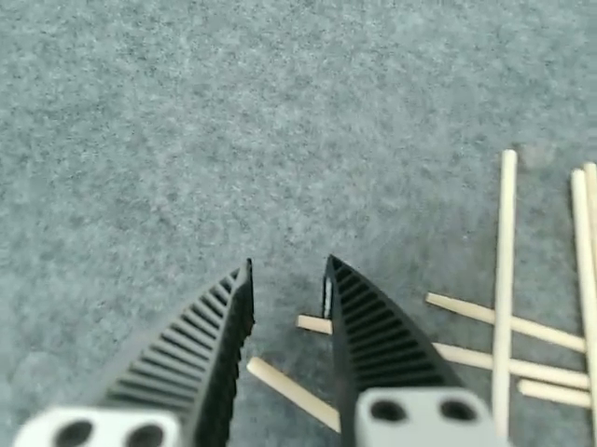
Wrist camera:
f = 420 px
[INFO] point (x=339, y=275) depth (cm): 12.4
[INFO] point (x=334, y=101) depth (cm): 19.7
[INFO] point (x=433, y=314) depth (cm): 17.0
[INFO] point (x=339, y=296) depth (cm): 11.5
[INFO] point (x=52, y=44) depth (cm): 19.6
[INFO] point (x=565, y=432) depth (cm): 16.2
